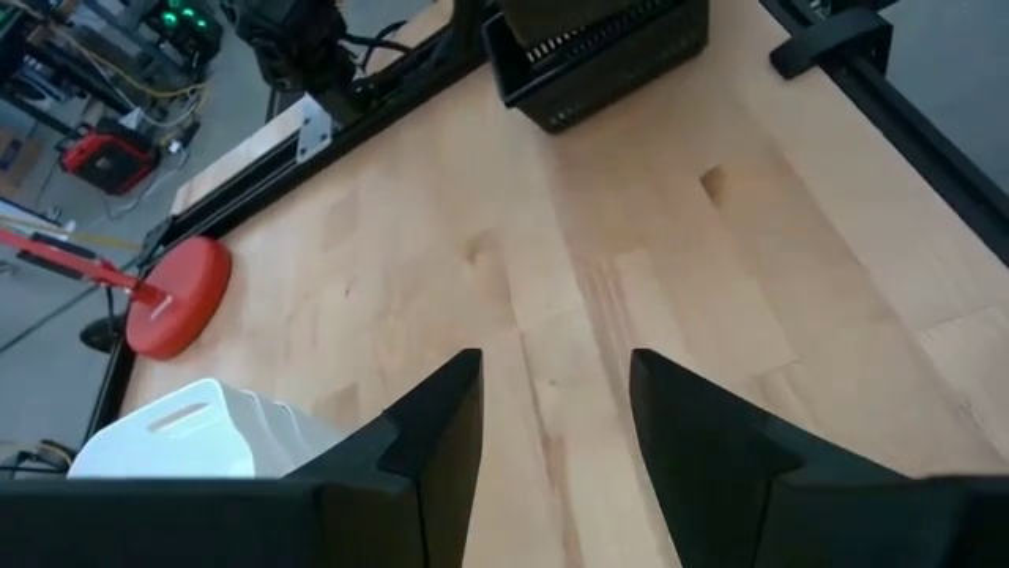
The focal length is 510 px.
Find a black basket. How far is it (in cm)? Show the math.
Pixel: (562, 78)
Edge pixels: (495, 76), (689, 57)
Span in pixels = √((689 - 495)² + (76 - 57)²) = 195 px
Physical span ≈ 13.8 cm
Distance = focal length × physical span / span in pixels = 510 × 13.8 / 195 = 36.1 cm
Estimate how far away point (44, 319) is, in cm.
343.5
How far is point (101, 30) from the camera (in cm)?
403.1
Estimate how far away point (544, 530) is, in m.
0.27
